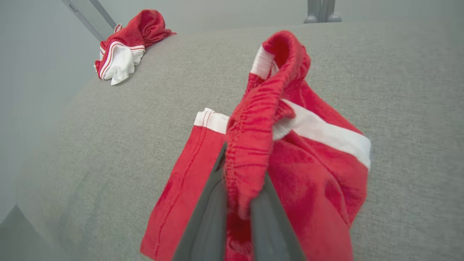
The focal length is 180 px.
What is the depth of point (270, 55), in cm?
11.5
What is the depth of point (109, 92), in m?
0.368
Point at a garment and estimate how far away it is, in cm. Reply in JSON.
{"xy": [310, 133], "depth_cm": 11.8}
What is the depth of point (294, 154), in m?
0.112
